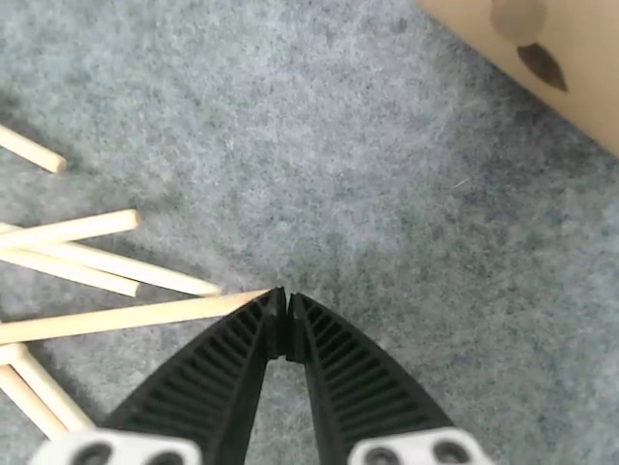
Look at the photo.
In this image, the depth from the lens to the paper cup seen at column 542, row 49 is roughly 10 cm.
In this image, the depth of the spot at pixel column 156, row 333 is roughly 14 cm.
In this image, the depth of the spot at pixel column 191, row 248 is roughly 14 cm.
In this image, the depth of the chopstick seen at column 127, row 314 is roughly 13 cm.
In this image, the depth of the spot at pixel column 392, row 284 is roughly 13 cm.
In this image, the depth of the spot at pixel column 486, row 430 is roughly 13 cm.
